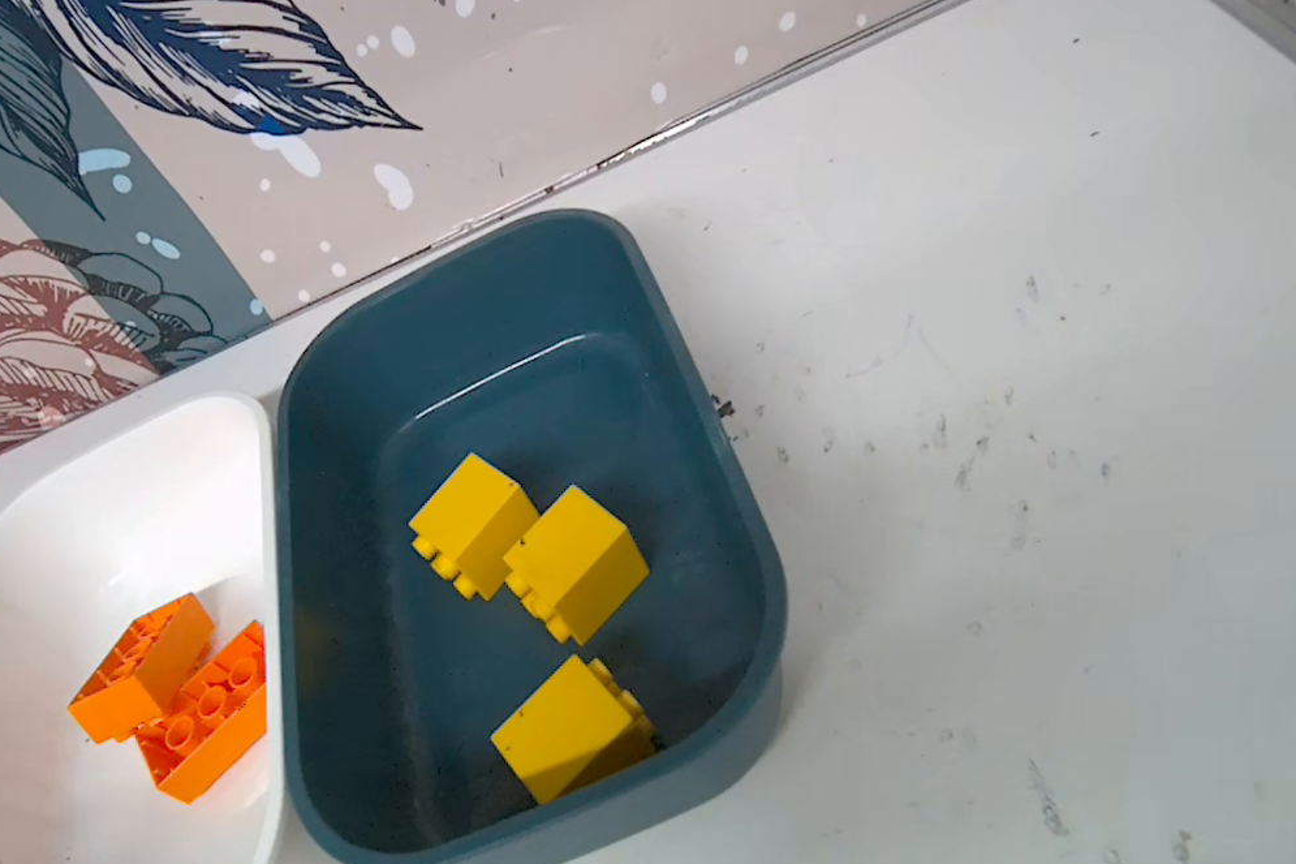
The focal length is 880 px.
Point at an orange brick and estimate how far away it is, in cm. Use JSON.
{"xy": [166, 640], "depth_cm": 36.4}
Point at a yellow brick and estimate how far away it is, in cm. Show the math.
Location: (575, 564)
Endpoints: (531, 611), (620, 522)
Size in the image = sqrt((620 - 531)^2 + (611 - 522)^2) = 126 px
True size: about 4.4 cm
Depth = focal length * true size / size in the image = 880 * 4.4 / 126 = 30.7 cm
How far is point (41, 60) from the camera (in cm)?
45.2
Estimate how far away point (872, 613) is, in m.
0.30
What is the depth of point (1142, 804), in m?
0.25
